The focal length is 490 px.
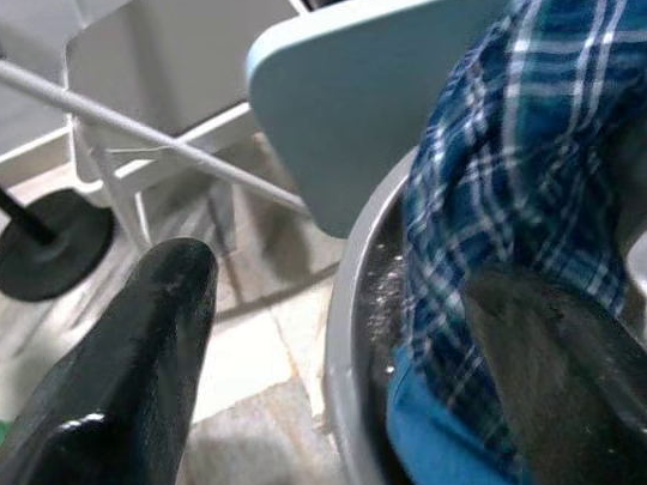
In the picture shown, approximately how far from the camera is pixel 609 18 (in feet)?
0.577

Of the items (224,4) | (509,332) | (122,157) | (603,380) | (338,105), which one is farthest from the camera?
(224,4)

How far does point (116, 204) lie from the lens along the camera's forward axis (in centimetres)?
62.6

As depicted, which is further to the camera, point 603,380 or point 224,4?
point 224,4

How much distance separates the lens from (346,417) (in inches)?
8.52

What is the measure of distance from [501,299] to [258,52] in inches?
10.21

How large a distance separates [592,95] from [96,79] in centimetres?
71.4

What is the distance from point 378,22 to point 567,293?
0.234 m

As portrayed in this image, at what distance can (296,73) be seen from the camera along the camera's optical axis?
294 mm

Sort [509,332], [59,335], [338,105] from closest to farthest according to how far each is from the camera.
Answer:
[509,332] < [338,105] < [59,335]

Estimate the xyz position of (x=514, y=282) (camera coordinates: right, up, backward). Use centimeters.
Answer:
(3.4, -0.7, -8.9)

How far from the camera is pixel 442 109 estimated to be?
20.0 centimetres

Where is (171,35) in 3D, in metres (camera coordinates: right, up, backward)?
(-0.228, 0.311, -0.723)

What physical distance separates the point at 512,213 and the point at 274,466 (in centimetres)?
75.1

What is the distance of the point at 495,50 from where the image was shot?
18.9 centimetres

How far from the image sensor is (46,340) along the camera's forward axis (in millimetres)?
998

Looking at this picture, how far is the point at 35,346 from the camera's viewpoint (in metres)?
0.995

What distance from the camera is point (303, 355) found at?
883 millimetres

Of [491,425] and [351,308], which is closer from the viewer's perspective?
[491,425]

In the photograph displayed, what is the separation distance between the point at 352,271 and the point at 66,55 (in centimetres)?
74.1

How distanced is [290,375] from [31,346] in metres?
0.559

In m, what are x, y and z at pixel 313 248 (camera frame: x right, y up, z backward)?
(-0.022, -0.012, -0.992)

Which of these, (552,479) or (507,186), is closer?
(552,479)
